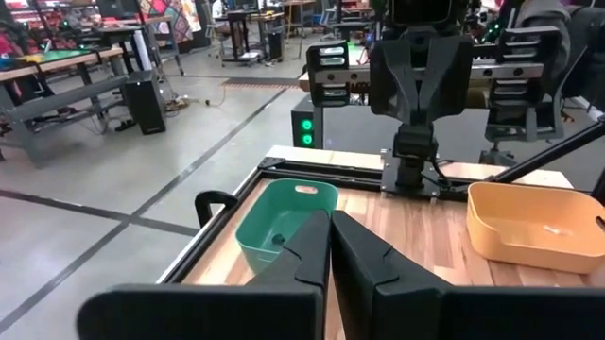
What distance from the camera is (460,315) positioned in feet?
0.117

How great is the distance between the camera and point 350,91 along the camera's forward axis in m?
0.288

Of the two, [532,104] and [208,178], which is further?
[208,178]

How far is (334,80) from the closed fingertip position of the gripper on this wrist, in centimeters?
19.9

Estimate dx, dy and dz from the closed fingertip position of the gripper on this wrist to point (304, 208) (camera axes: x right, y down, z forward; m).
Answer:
(-0.009, 0.057, 0.543)

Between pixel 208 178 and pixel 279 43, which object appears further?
pixel 279 43

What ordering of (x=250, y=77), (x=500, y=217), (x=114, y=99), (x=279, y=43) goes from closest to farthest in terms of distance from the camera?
(x=500, y=217)
(x=114, y=99)
(x=250, y=77)
(x=279, y=43)

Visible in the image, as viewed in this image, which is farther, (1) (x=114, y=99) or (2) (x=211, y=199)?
(1) (x=114, y=99)

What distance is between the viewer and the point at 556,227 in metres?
0.573

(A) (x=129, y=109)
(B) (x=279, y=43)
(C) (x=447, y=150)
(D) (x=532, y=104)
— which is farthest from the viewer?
(B) (x=279, y=43)

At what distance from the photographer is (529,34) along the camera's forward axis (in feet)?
0.715

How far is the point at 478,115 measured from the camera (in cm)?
151.2

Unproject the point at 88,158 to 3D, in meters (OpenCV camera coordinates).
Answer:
(-2.174, -0.144, 3.053)

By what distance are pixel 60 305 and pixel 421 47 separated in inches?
79.15

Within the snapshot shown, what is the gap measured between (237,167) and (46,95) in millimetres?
2273

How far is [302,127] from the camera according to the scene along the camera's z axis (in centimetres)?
242.4

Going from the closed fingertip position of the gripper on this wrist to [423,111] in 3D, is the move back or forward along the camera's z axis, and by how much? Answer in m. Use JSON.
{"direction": "forward", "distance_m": 0.091}

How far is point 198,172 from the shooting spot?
2.696 metres

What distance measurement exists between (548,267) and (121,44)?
4.624m

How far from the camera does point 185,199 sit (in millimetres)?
2327

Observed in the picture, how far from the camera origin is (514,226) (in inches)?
23.31

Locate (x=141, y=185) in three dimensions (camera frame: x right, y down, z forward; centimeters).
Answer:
(-135.6, 10.9, 253.3)

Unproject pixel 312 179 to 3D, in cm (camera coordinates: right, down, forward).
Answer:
(2.0, 1.9, 77.4)

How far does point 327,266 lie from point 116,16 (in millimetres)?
5363

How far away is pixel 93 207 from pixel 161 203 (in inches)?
20.38

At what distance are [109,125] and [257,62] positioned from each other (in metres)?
3.334

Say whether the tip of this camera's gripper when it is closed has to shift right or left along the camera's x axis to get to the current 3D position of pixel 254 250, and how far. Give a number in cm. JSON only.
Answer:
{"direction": "left", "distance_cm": 8.7}
